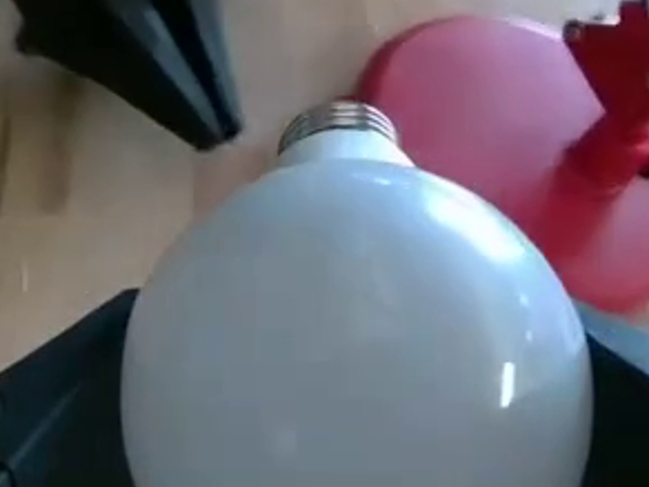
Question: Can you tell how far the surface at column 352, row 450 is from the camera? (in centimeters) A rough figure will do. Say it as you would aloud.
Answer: seven centimetres

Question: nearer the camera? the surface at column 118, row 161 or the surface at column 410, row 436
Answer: the surface at column 410, row 436

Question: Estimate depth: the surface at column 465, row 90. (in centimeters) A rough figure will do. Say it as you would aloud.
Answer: twenty-nine centimetres

